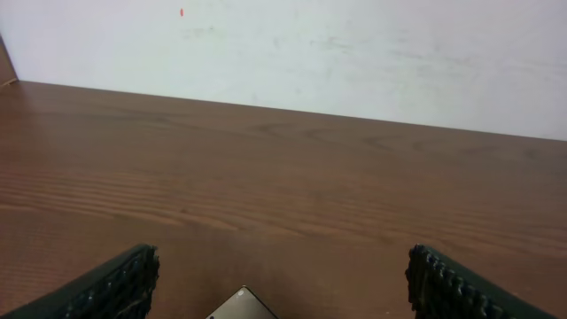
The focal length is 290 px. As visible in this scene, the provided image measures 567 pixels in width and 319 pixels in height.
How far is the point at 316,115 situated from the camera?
611mm

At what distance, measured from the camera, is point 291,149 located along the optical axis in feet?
1.591

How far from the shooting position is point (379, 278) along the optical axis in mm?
288

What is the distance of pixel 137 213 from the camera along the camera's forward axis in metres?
0.324

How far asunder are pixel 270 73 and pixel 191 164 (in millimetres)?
264

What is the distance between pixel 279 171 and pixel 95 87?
0.459m

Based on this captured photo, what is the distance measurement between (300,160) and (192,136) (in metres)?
0.186

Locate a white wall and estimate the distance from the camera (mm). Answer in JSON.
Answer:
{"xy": [354, 53], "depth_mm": 558}

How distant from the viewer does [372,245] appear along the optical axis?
1.064 ft

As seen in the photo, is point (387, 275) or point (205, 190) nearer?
point (387, 275)

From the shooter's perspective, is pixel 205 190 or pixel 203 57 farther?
pixel 203 57

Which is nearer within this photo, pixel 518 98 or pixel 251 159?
pixel 251 159

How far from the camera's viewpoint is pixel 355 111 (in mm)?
622

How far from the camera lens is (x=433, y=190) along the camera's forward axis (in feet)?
1.402

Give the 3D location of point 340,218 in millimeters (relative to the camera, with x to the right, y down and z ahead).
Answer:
(68, 72, 355)

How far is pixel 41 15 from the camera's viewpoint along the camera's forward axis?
52.5 cm

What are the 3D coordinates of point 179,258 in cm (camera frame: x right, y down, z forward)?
(-10.5, 9.7, 28.2)

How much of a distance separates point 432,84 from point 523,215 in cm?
30.2
